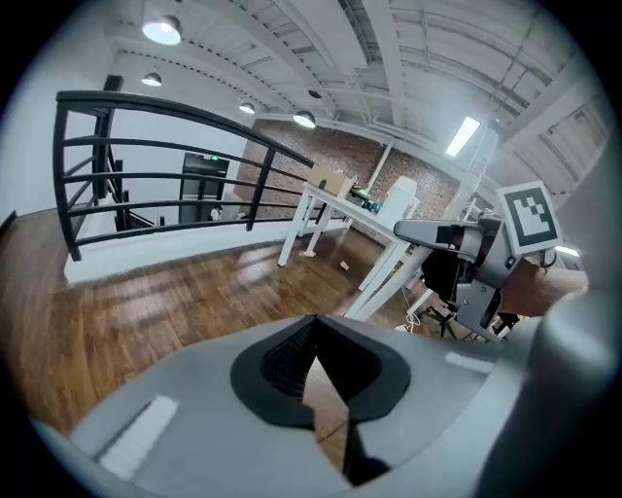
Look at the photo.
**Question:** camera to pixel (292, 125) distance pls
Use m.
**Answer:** The depth is 4.182 metres.

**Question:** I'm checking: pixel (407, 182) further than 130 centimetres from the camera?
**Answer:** no

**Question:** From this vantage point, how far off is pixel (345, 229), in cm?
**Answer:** 365.5 centimetres or so.

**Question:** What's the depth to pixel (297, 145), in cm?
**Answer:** I'd estimate 420.5 centimetres.

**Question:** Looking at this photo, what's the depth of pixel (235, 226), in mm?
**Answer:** About 1382 millimetres from the camera.

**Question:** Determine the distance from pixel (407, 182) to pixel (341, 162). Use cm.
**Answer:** About 328.6 centimetres, straight-line.

